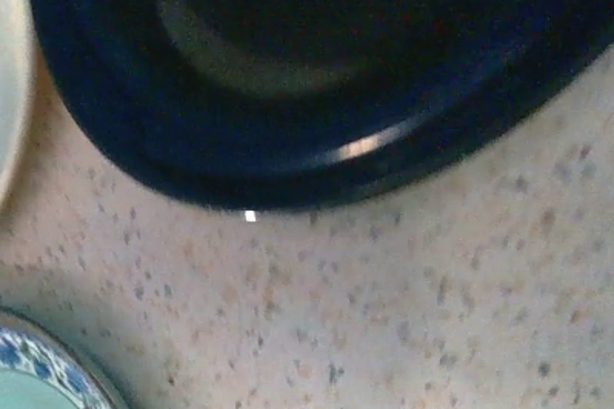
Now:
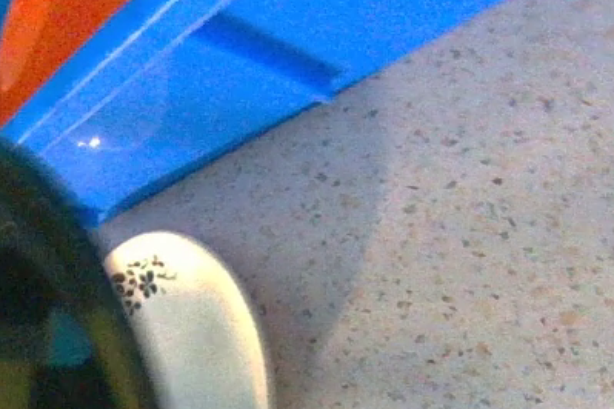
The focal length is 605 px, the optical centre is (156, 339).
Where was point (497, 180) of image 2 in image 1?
out of view
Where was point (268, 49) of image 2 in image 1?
out of view
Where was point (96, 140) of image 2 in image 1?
out of view
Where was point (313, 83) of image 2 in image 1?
out of view
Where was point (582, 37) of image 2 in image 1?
out of view
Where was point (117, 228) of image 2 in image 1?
out of view
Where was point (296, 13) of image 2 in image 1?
out of view
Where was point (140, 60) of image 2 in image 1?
out of view
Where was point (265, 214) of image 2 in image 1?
out of view
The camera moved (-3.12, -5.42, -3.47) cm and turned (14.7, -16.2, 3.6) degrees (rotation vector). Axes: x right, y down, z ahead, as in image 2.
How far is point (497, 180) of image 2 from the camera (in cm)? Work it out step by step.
Same point in image 1: out of view, so can't triangulate
Estimated depth ≈ 17.7 cm
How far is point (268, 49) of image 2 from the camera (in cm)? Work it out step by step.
Same point in image 1: out of view, so can't triangulate
Estimated depth ≈ 18.1 cm
